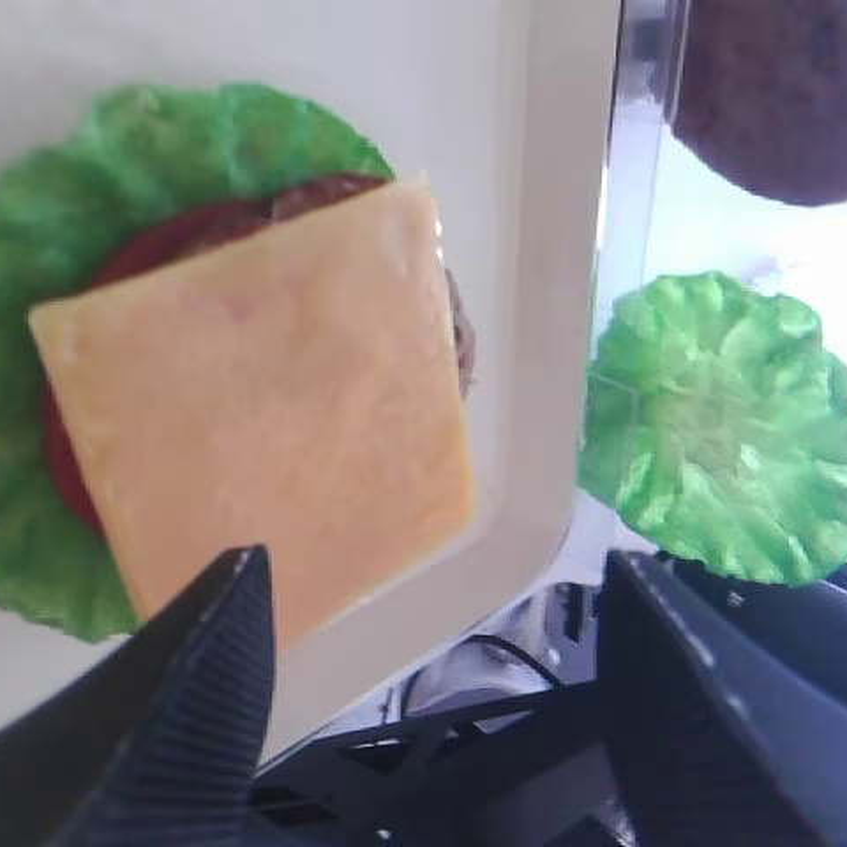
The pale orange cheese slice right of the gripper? no
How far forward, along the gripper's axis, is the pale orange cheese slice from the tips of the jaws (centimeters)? about 4.5 centimetres
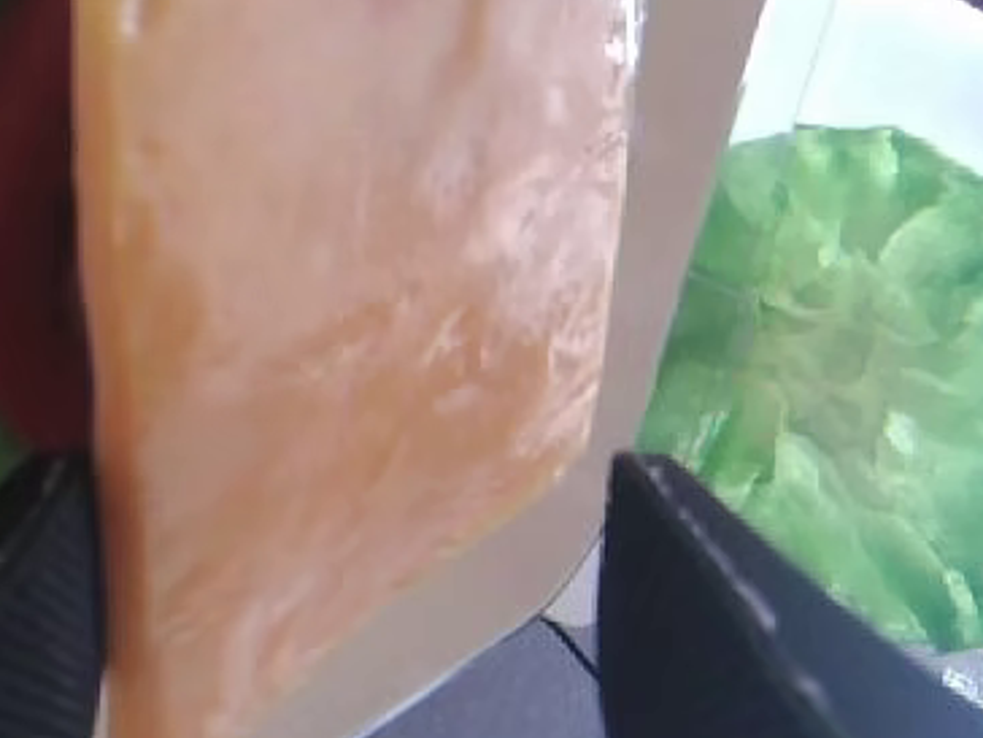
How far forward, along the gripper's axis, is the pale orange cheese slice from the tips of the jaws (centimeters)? about 1.1 centimetres
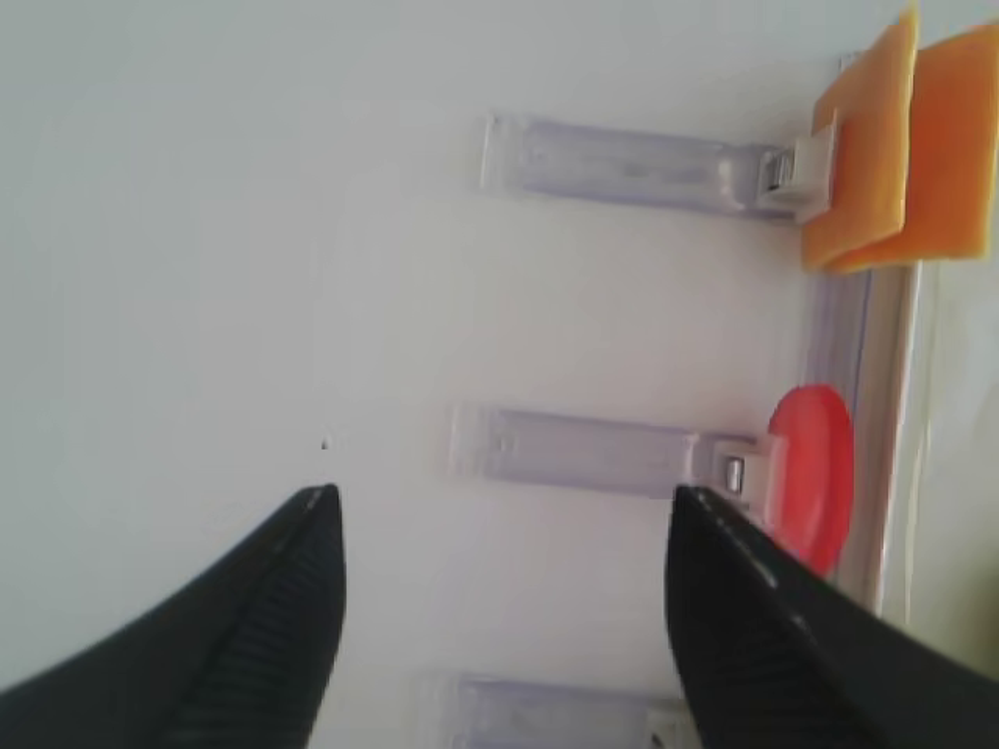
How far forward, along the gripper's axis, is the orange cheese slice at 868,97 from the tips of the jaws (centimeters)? about 21.7 centimetres
